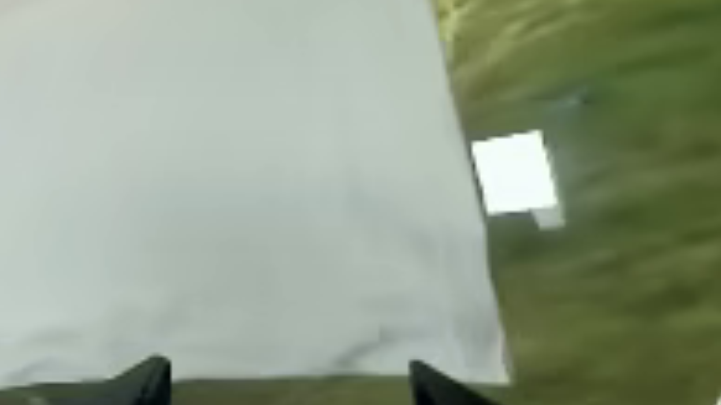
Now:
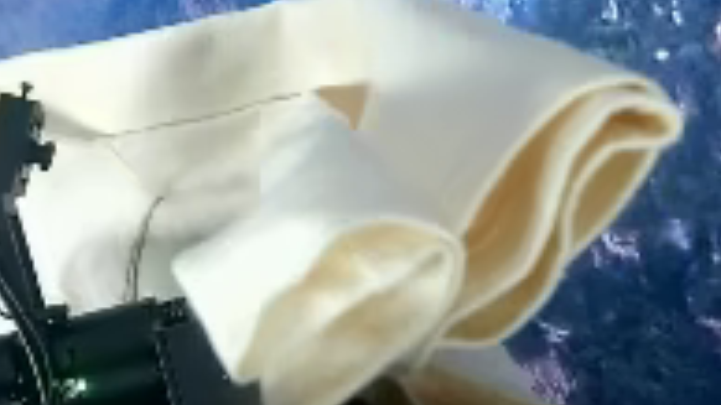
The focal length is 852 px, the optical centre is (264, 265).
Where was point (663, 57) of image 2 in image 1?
out of view
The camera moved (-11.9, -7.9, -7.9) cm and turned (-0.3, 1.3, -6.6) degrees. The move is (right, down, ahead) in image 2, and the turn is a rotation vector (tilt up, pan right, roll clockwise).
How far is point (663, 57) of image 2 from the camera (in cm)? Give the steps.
Same point in image 1: out of view, so can't triangulate
Depth by eye ≈ 36.3 cm
